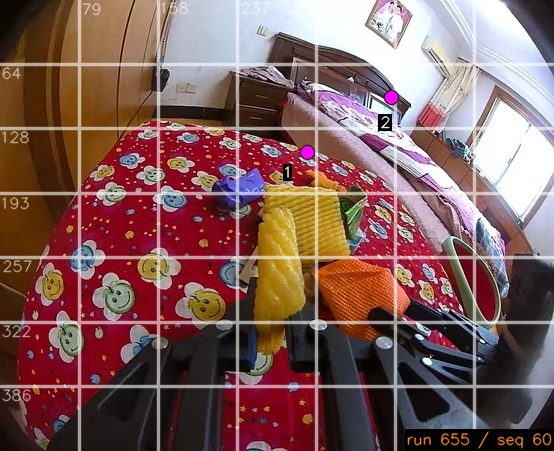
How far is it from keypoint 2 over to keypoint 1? About 2670 mm.
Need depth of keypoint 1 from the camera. Around 409 mm.
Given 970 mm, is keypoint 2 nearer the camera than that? no
